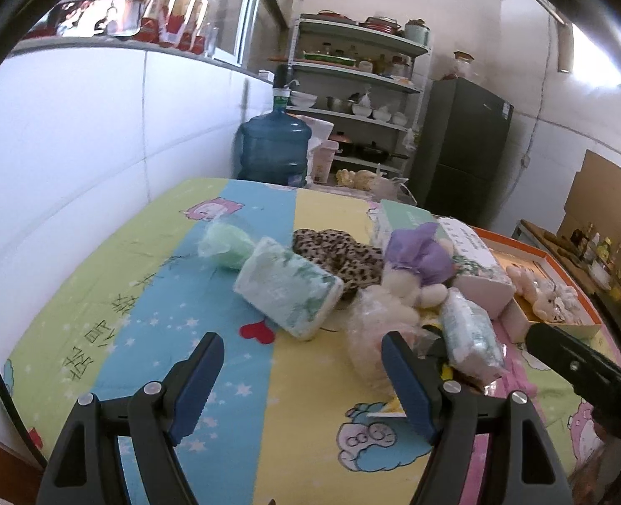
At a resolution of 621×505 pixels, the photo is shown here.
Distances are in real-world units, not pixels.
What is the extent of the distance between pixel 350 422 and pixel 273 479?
62 mm

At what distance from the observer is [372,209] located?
437 mm

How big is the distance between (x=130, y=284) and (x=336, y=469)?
0.238 meters

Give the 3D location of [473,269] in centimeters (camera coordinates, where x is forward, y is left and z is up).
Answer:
(20.8, -15.5, -1.4)

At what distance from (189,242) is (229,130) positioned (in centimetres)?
62.3

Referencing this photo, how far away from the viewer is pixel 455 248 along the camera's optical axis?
0.779 ft

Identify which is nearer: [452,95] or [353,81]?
[452,95]

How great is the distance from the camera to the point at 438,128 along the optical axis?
162.6cm

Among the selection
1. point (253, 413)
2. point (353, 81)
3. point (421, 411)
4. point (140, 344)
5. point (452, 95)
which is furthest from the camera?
point (353, 81)

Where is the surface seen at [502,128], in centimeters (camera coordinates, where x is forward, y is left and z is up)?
(136.8, -146.6, 97.3)

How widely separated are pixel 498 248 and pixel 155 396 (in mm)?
527

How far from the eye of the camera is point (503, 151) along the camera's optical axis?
5.337 feet

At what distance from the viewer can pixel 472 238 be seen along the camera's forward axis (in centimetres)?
26.0

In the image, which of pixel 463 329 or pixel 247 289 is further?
pixel 247 289

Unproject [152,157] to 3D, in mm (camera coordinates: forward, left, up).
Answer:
(364, 273, 171)

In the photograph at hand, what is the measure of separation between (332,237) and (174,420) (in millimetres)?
230

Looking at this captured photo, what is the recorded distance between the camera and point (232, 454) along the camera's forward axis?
108 millimetres

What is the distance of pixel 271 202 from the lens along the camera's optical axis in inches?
15.44

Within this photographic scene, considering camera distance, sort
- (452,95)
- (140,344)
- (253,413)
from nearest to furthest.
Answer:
1. (253,413)
2. (140,344)
3. (452,95)

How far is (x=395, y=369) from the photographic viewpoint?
0.094m

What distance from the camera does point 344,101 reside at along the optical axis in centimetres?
171.3

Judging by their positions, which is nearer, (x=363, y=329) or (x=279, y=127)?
(x=363, y=329)

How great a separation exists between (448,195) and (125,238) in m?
2.046
